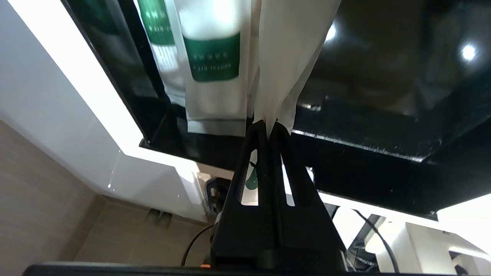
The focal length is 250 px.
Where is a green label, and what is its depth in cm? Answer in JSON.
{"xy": [213, 54], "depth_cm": 11.7}
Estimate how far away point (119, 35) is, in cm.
12.5
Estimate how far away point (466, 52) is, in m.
0.117
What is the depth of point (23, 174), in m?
1.127
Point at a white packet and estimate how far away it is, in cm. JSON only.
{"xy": [210, 22], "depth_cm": 10.4}
